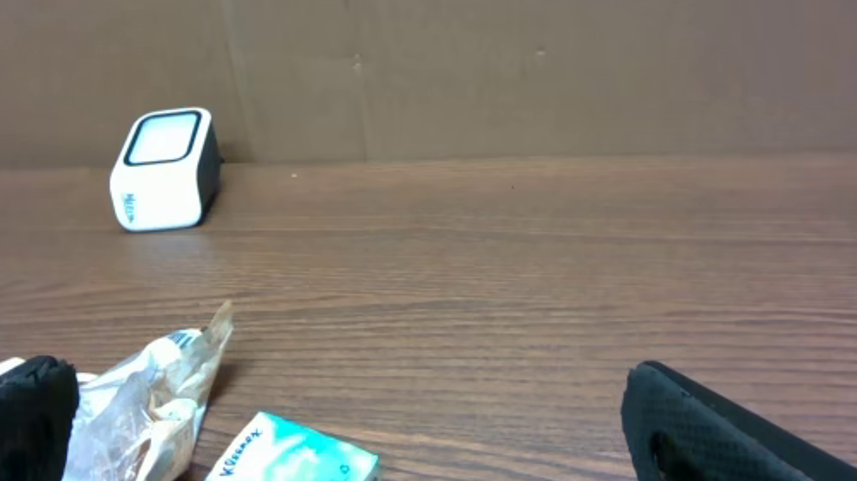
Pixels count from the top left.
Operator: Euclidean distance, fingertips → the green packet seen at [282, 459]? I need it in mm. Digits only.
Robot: 199
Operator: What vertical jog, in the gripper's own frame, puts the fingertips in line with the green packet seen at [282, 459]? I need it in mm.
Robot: down 159
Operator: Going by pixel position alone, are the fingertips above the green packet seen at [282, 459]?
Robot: yes
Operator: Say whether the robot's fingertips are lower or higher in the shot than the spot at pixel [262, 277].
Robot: lower
